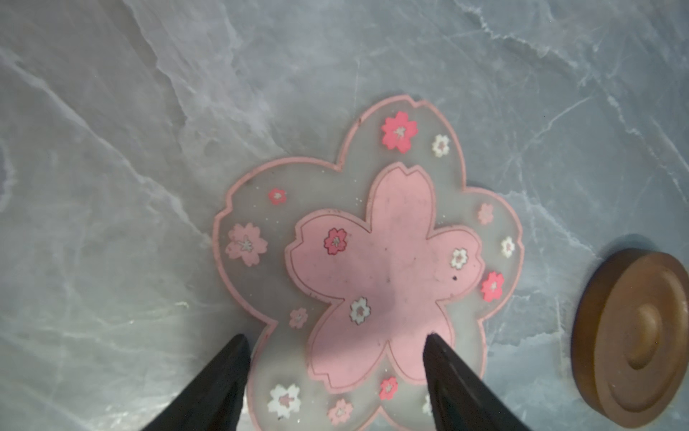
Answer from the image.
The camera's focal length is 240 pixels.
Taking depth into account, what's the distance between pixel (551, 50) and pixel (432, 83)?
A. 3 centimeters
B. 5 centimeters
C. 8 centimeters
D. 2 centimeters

C.

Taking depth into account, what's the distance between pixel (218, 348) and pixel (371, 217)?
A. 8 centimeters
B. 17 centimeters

A.

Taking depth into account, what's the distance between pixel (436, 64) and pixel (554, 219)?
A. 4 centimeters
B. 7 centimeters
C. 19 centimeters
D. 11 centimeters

D.

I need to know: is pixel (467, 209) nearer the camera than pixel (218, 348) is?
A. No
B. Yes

A.

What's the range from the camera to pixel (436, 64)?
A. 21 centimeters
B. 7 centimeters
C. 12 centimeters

C.

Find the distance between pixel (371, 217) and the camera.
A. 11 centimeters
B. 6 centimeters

A.

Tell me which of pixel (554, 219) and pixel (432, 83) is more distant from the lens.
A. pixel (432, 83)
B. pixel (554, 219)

B.

